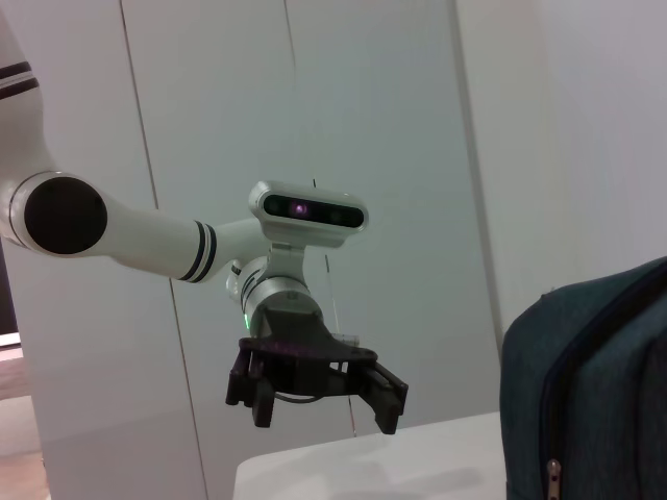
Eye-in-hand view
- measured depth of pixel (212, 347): 146cm.
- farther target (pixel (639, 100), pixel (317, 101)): Pixel (317, 101).
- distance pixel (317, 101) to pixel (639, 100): 74cm.
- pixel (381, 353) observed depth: 143cm.
